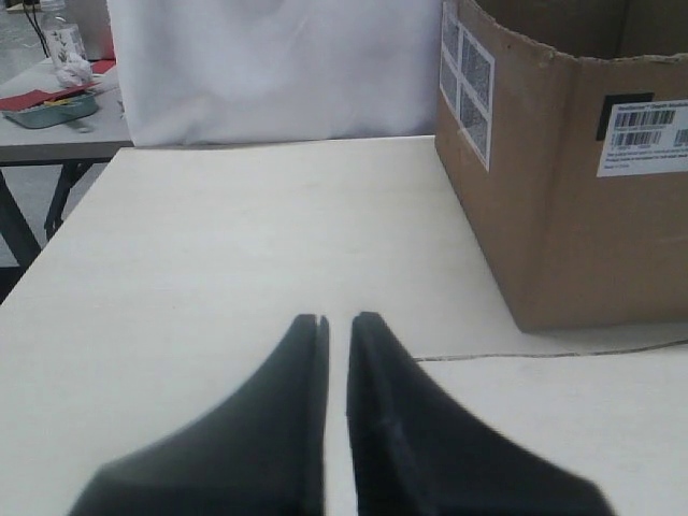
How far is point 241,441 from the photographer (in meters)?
0.064

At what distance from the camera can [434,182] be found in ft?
1.901

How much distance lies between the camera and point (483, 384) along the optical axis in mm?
349

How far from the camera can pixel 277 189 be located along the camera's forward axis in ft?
1.917

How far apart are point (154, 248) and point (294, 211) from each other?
0.140 metres

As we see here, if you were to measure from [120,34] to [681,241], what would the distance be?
0.579m

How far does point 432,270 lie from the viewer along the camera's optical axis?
45.2cm

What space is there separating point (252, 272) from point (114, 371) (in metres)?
0.135

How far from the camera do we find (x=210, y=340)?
39.6 cm

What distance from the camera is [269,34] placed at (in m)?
0.609

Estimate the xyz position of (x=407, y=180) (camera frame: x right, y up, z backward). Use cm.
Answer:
(7.3, 6.0, -58.7)

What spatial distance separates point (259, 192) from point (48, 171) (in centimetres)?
60.0

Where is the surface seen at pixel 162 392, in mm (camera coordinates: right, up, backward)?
(-120, -106, -356)

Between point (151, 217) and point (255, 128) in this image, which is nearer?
point (151, 217)

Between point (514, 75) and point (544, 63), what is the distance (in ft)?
0.139

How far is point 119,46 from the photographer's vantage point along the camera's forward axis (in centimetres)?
60.8

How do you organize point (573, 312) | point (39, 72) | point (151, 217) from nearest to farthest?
point (573, 312), point (151, 217), point (39, 72)

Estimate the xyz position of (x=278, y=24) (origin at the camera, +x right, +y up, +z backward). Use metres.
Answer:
(-0.071, 0.238, -0.602)

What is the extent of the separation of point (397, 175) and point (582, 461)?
361mm

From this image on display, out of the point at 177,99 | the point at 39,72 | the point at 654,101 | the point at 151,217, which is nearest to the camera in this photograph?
the point at 654,101

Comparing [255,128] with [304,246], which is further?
[255,128]

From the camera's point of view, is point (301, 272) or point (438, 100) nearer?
point (301, 272)

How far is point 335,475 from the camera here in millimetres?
304
